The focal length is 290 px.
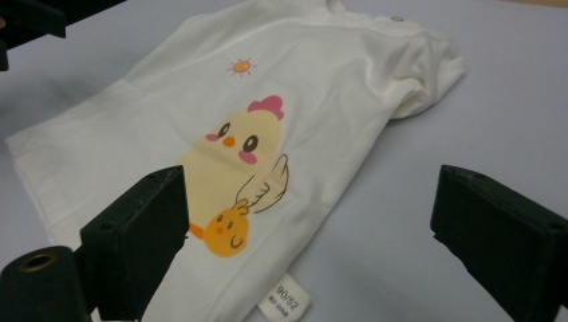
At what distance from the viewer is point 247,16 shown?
0.312m

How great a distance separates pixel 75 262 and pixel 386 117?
0.187m

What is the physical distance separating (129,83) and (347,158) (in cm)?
25.1

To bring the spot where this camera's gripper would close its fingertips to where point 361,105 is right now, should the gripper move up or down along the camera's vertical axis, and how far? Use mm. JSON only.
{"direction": "up", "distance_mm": 45}

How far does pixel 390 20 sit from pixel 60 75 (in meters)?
0.380

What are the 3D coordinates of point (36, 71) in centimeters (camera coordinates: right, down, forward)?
(-31.0, -11.1, 36.3)

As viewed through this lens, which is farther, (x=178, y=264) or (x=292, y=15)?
(x=292, y=15)

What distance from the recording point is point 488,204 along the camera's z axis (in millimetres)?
72

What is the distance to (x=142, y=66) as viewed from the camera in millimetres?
311

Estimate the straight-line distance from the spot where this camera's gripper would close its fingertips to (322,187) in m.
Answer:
0.069

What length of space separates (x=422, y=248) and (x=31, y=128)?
1.139 feet

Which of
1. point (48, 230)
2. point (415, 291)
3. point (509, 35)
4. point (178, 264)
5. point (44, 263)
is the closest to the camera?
point (44, 263)

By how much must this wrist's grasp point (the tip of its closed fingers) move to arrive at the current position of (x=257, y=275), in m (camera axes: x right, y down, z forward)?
(-0.022, 0.052, 0.037)

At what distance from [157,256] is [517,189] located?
184 mm

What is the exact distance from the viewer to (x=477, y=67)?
0.786ft

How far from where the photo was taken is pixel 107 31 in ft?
1.390

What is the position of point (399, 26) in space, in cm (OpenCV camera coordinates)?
(11.2, -12.9, 27.8)

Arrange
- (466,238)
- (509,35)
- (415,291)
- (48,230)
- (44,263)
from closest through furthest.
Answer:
(44,263)
(466,238)
(415,291)
(48,230)
(509,35)

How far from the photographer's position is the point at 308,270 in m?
0.149

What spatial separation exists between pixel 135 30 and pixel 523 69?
0.452m

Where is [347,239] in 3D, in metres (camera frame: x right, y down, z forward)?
(0.035, 0.043, 0.158)

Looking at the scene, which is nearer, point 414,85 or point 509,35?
point 414,85

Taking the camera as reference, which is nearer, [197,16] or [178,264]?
[178,264]

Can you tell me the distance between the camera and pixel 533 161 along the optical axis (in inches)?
6.74

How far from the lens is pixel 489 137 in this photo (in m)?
0.189

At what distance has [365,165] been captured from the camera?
0.623 feet

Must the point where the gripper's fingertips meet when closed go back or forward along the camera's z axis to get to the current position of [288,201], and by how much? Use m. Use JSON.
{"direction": "forward", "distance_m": 0.065}
